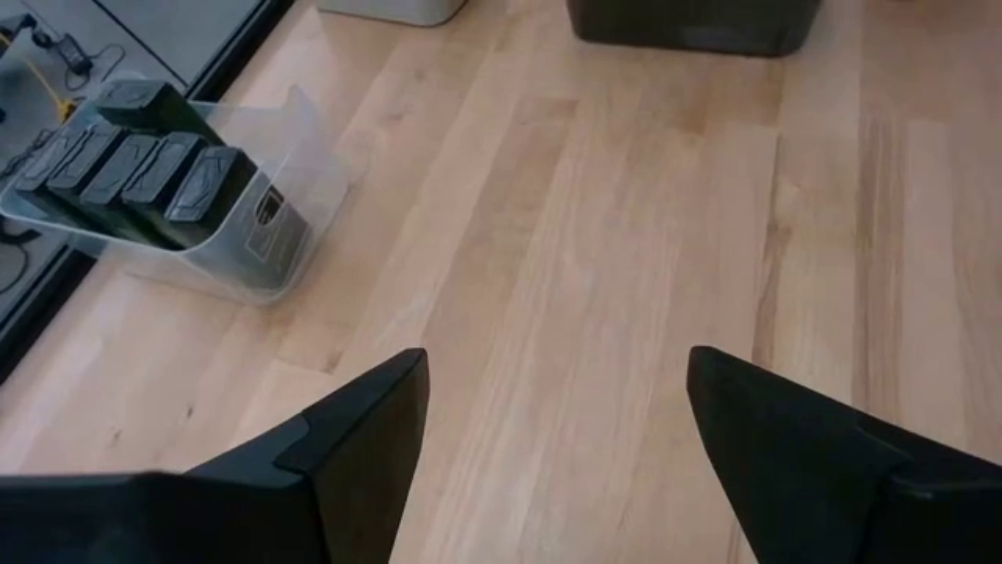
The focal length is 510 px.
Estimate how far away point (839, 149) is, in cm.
32.2
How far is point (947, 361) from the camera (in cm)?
25.0
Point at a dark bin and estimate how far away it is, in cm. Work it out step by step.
Location: (760, 28)
Endpoints: (573, 28), (808, 28)
Apparent span = 808 − 573 = 235 px
Real span ≈ 16.5 cm
Distance = focal length × real span ÷ apparent span = 510 × 16.5 ÷ 235 = 35.8 cm
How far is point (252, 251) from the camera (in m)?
0.315
